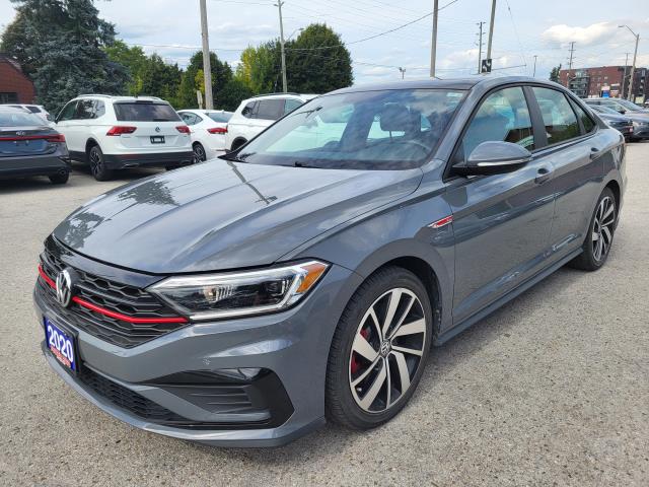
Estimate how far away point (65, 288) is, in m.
1.816
